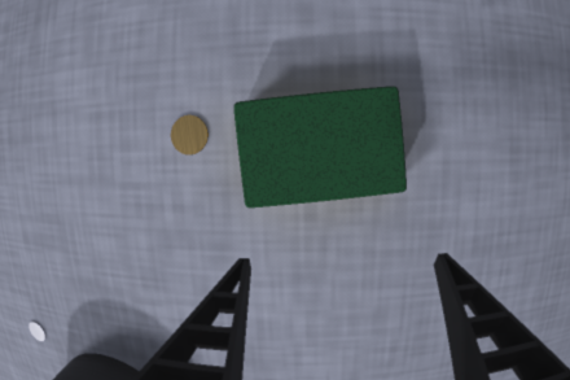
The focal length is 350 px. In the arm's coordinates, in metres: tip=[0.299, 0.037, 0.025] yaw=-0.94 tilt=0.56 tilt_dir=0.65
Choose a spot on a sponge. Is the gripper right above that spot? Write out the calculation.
Sponge: at (320, 147)
Spot straight below the gripper: (330, 203)
Error right in the picture ≈ -0.006 m
Error up in the picture ≈ 0.036 m
Picture right, in the arm's axes = (cos(yaw), sin(yaw)) = (cos(-0.94), sin(-0.94)) = (0.590, -0.808)
Picture up, in the arm's axes = (-sin(yaw), cos(yaw)) = (0.808, 0.590)
Move = error right * picture right + error up * picture up = -0.006 * (0.590, -0.808) + 0.036 * (0.808, 0.590) = (0.026, 0.026) m
Target = tip + move = (0.299, 0.037) + (0.026, 0.026) = (0.325, 0.063) m
Distance to move = sqrt(0.026^2 + 0.026^2) = 0.037 m
Lined up (within 0.02 m)? 0.037 >= 0.02, so no
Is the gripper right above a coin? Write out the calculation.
Coin: at (189, 135)
Spot straight below the gripper: (330, 203)
Error right in the picture ≈ -0.085 m
Error up in the picture ≈ 0.041 m
Picture right, in the arm's axes = (cos(yaw), sin(yaw)) = (cos(-0.94), sin(-0.94)) = (0.590, -0.808)
Picture up, in the arm's axes = (-sin(yaw), cos(yaw)) = (0.808, 0.590)
Move = error right * picture right + error up * picture up = -0.085 * (0.590, -0.808) + 0.041 * (0.808, 0.590) = (-0.017, 0.093) m
Target = tip + move = (0.299, 0.037) + (-0.017, 0.093) = (0.282, 0.130) m
Distance to move = sqrt((-0.017)^2 + 0.093^2) = 0.095 m
Lined up (within 0.02 m)? 0.095 >= 0.02, so no
